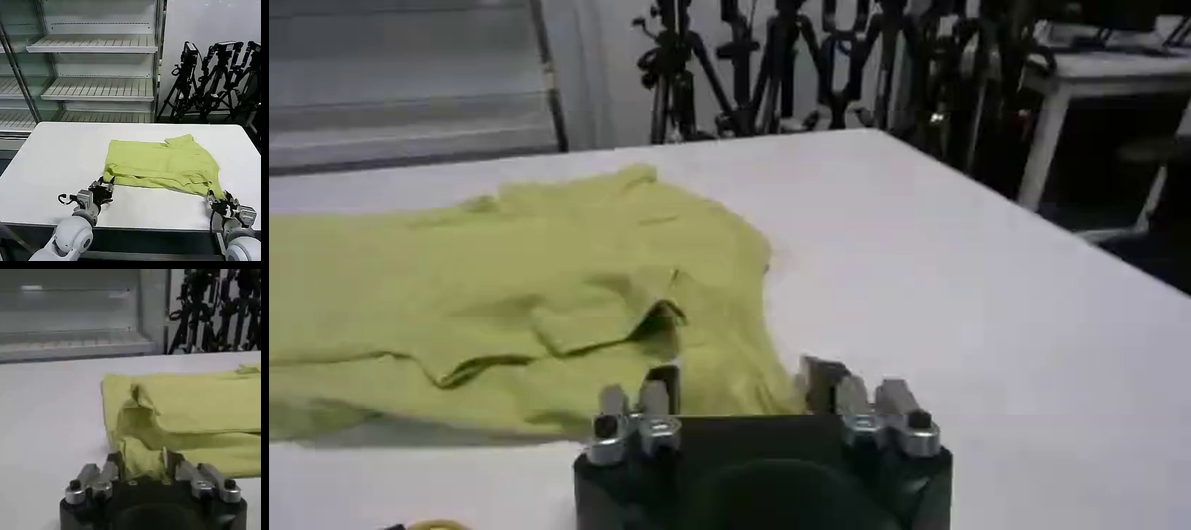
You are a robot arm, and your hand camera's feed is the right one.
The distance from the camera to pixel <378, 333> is twenty-seven centimetres.
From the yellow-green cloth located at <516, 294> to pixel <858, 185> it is thirty-three centimetres.
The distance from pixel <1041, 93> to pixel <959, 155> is twenty-five centimetres.
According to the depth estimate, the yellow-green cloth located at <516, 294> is twenty-eight centimetres from the camera.
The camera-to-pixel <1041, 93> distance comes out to one hundred twenty-one centimetres.
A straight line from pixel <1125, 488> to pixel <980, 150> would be one hundred twenty-four centimetres long.
